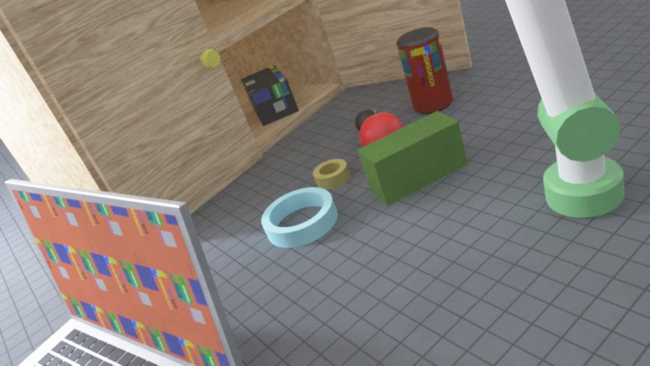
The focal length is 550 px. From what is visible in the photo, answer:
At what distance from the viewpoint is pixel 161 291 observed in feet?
1.685

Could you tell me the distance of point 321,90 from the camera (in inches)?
42.55

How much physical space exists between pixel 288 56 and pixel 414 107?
347mm

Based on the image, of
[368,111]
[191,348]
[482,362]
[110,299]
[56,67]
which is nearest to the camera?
[482,362]

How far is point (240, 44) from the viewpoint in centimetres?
120.2

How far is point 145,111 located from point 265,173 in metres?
0.213

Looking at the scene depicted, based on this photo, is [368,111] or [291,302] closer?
[291,302]

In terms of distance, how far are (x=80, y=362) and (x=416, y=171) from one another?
45.4 cm

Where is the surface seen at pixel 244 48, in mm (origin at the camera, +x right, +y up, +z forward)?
(-177, 294, 1201)

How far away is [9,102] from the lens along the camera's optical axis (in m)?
0.787

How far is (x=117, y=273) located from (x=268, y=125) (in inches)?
20.11

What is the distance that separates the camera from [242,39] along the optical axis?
1187 millimetres

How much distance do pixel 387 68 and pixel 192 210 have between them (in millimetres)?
450

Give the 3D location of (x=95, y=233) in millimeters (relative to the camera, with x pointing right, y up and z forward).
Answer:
(-226, -50, 542)

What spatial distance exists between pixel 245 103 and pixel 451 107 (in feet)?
1.529

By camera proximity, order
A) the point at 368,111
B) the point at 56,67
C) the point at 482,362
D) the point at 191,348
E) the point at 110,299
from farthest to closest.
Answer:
the point at 368,111
the point at 56,67
the point at 110,299
the point at 191,348
the point at 482,362

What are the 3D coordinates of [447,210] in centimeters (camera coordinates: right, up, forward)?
(14.6, -3.3, 65.4)

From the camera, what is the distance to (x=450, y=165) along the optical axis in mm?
714

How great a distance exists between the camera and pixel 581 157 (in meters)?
0.535

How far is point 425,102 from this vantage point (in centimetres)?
86.9

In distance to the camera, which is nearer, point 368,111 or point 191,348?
point 191,348

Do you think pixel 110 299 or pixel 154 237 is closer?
pixel 154 237

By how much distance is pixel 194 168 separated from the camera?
84.2cm
